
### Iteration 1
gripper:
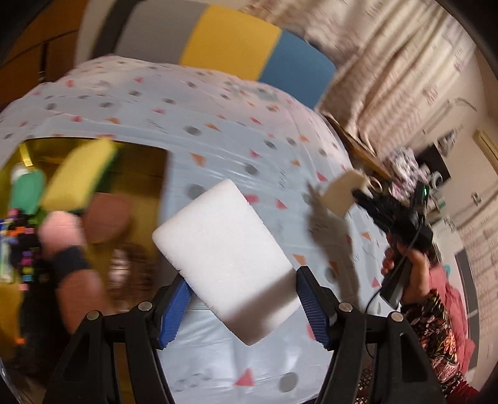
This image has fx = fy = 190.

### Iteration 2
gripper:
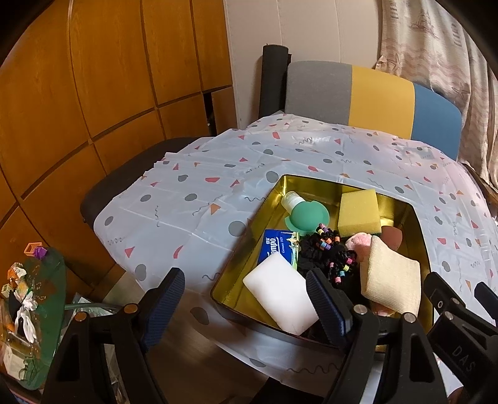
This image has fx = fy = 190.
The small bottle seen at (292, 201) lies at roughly 12 inches from the camera.
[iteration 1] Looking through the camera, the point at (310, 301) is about 3 inches away.
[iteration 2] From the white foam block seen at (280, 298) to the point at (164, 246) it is 9 inches.
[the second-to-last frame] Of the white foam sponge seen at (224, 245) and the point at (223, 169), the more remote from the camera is the point at (223, 169).
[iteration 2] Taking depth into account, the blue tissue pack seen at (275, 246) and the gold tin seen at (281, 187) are 6 inches apart.
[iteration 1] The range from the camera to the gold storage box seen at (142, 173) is 10 inches.
